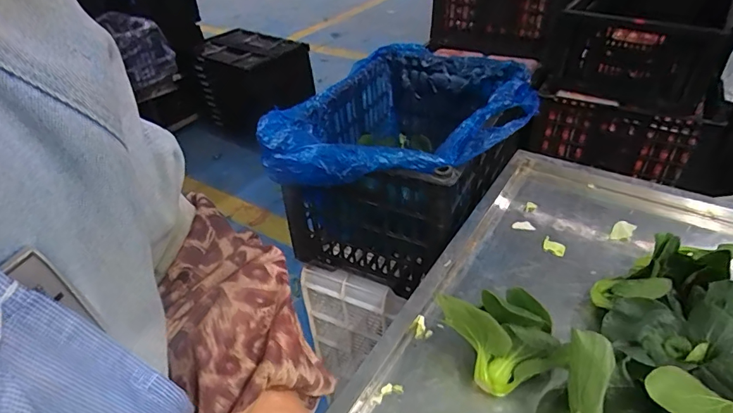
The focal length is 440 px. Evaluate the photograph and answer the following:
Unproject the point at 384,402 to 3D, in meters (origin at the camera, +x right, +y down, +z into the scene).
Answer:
(0.018, 0.190, 0.429)

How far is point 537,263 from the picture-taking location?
1.834 ft

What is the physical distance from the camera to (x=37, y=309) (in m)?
0.16

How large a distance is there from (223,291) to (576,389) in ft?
0.93

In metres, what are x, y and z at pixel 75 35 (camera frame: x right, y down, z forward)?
(-0.121, -0.071, 0.184)

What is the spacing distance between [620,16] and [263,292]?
1221 millimetres

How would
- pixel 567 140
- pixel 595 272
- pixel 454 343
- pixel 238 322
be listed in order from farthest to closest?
pixel 567 140 > pixel 595 272 > pixel 454 343 > pixel 238 322

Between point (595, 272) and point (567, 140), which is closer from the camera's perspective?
point (595, 272)

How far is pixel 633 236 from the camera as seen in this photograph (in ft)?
1.90

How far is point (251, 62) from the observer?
1984mm

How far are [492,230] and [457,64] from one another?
19.27 inches

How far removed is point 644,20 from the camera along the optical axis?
1.10 m

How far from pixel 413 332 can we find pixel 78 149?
0.38 meters

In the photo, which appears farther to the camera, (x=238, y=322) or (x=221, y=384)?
(x=238, y=322)

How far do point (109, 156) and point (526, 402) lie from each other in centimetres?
41.7

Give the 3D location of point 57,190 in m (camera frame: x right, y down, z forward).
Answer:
(-0.128, -0.007, 0.183)

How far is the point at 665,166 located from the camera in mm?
1258

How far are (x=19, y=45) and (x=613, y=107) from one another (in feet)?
4.49

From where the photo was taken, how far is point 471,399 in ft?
1.40

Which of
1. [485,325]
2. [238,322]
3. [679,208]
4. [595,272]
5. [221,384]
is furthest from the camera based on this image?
[679,208]

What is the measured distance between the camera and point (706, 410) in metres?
0.29

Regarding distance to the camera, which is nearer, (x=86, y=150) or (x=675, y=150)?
(x=86, y=150)

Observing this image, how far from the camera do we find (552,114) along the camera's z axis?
1315 millimetres
